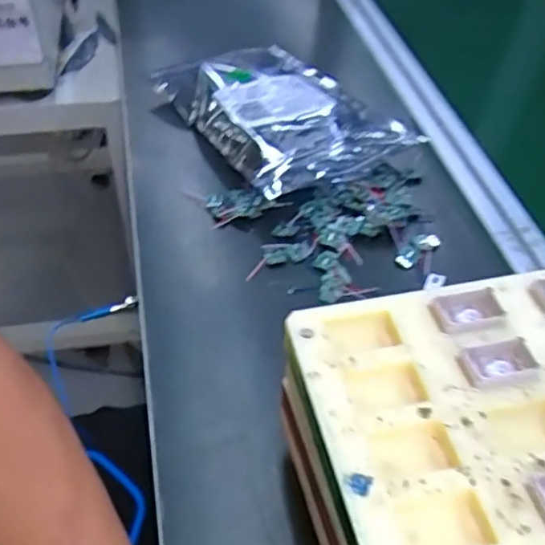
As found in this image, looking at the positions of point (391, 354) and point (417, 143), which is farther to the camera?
point (417, 143)

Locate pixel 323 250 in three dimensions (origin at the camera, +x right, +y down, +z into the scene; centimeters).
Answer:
(4.2, -1.9, 51.2)

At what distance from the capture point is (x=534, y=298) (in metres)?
0.32

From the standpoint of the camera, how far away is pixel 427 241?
52.5 centimetres

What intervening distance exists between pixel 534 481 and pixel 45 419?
0.24m

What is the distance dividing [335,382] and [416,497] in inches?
2.37

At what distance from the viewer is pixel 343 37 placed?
0.84m

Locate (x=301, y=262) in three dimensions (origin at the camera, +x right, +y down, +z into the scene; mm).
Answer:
(23, -8, 507)

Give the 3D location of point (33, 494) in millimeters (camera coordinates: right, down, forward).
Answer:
(-120, 111, 296)

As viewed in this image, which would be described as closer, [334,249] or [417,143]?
[334,249]

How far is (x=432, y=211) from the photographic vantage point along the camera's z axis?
21.85 inches

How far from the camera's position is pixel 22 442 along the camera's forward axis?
0.31 m

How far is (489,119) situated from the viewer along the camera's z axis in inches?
47.88

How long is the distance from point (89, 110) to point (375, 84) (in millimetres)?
373

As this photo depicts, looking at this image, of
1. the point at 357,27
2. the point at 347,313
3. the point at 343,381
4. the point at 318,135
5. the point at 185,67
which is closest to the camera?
the point at 343,381

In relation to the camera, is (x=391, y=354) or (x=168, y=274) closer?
(x=391, y=354)

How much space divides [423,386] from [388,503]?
0.196 ft

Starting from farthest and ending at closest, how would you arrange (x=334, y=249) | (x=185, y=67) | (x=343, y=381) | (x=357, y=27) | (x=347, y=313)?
(x=357, y=27), (x=185, y=67), (x=334, y=249), (x=347, y=313), (x=343, y=381)

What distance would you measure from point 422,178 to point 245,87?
0.640ft

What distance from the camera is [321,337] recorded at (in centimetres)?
30.0

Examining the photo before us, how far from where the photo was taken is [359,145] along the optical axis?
564 mm

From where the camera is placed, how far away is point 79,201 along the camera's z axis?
4.973 feet
